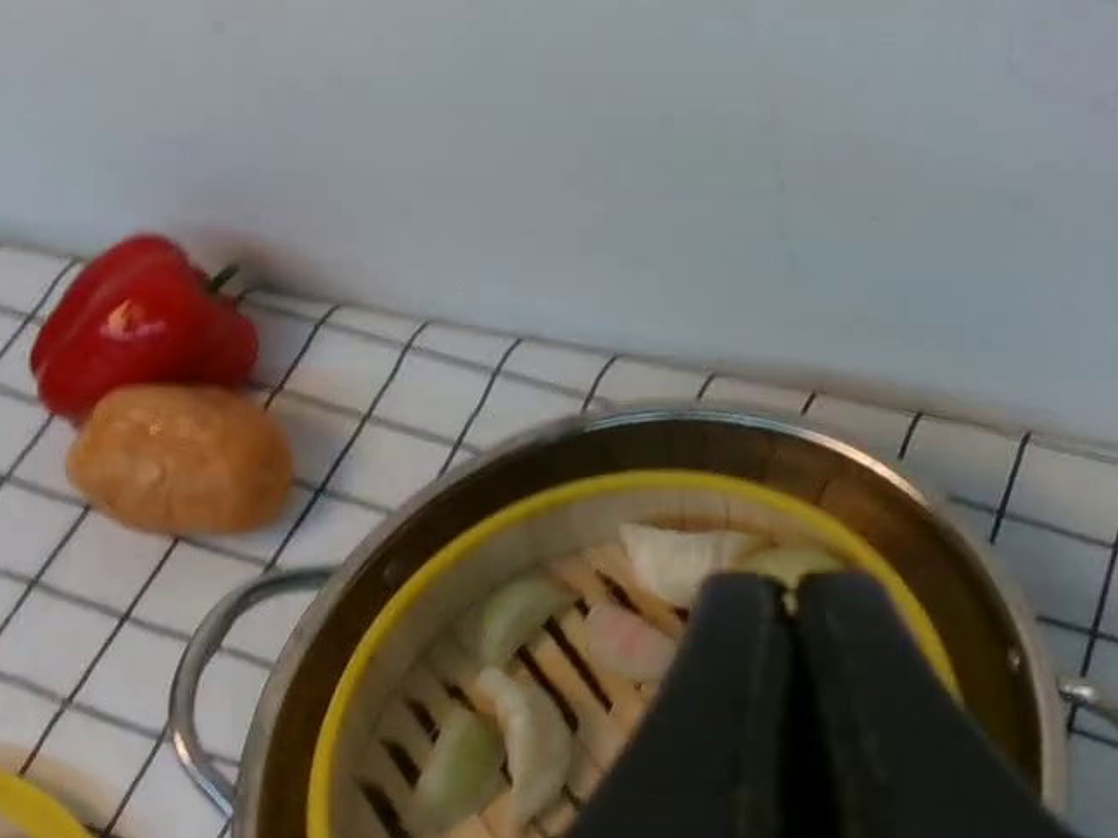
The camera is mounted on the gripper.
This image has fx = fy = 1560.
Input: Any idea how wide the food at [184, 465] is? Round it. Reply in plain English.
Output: Somewhere near 6 cm.
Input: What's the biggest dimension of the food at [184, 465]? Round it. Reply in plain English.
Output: About 9 cm, I think.
